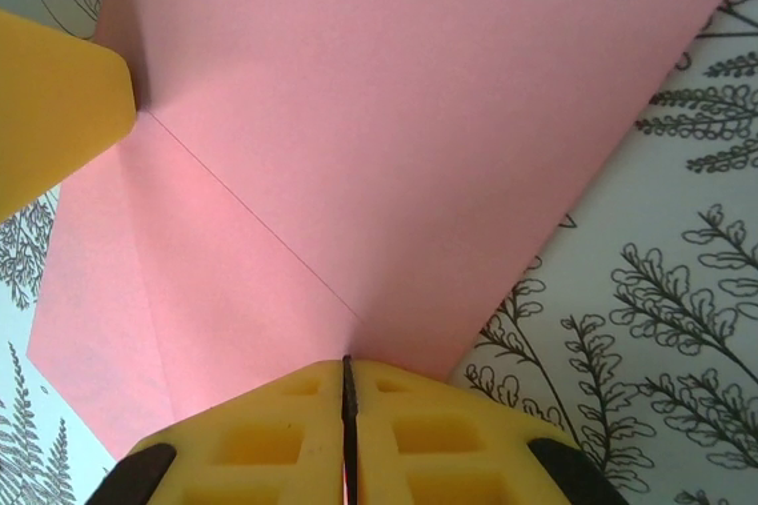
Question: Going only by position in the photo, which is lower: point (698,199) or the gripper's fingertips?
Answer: The gripper's fingertips are lower in the photo.

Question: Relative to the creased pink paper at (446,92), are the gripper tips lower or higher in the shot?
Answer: The gripper tips are lower in the shot.

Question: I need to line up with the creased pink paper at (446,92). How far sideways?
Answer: Maybe 0.013 m to the right.

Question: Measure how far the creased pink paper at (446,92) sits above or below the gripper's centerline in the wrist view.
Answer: Just 0.052 m up.

